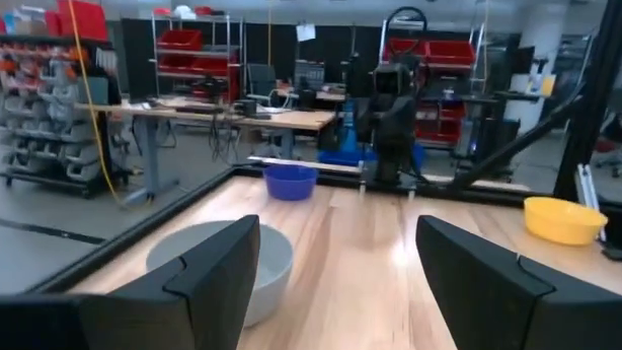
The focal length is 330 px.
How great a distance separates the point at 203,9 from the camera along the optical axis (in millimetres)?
4520

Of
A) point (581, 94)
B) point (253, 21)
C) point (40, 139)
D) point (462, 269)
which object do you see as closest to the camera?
point (462, 269)

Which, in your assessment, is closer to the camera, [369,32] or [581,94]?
[581,94]

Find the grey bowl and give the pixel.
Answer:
(273, 276)

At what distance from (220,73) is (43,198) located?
2.531m

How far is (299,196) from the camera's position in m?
0.699

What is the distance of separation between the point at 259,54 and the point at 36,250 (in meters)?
3.483

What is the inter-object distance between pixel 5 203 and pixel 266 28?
11.561 ft

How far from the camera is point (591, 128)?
0.661 metres

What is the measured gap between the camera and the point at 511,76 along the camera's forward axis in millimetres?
4369

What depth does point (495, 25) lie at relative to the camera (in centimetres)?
432.7

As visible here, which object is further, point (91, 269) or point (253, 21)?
point (253, 21)

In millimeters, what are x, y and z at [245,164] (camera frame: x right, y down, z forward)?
(-175, -27, 882)

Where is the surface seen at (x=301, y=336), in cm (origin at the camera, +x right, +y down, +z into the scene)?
(-1.0, 16.7, 33.7)

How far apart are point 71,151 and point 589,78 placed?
12.365 ft

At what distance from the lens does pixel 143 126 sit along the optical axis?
10.479ft

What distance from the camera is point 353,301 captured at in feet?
1.296

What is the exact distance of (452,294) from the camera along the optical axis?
86 mm
